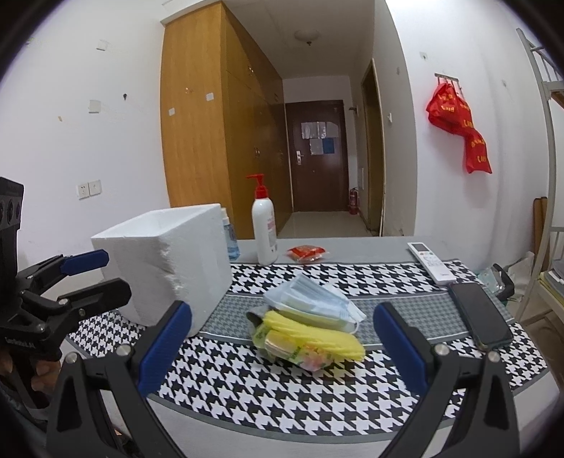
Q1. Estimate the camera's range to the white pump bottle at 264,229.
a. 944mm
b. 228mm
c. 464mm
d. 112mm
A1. c

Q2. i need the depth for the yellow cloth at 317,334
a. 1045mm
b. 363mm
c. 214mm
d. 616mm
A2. c

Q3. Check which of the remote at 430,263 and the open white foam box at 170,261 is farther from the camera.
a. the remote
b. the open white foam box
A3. a

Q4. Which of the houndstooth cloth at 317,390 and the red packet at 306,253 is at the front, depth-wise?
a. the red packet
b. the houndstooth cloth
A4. b

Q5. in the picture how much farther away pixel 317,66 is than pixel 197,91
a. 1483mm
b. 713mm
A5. a

